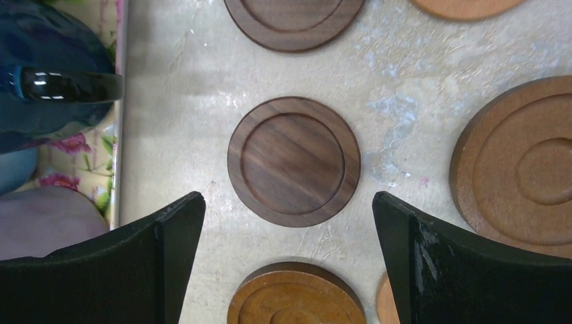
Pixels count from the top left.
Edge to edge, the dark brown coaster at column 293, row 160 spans 8.8 cm.
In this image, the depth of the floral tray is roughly 22.0 cm.
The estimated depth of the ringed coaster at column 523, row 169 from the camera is 17.3 cm.
